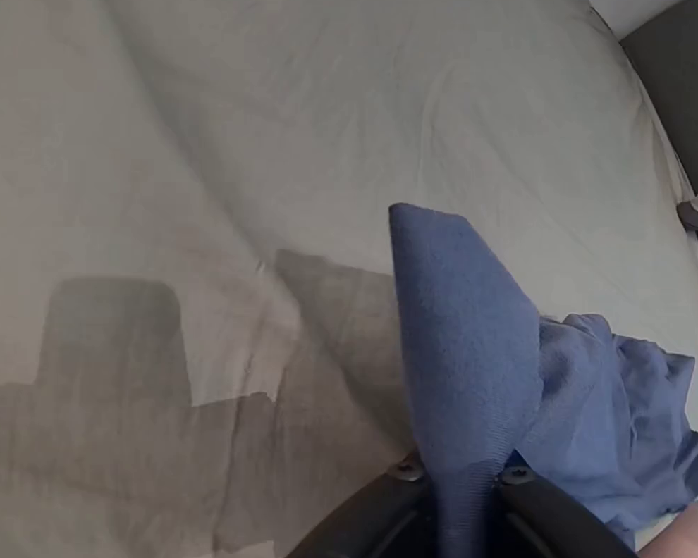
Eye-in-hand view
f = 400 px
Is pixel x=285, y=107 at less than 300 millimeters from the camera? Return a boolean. true
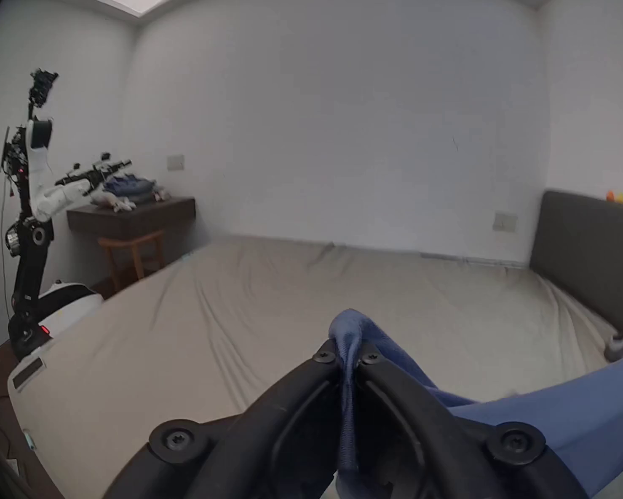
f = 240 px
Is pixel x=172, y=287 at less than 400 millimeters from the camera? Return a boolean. false
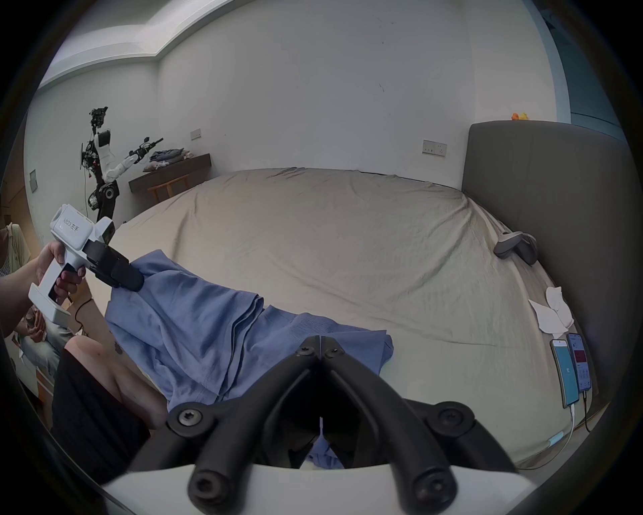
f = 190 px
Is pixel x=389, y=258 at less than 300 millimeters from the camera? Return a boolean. false
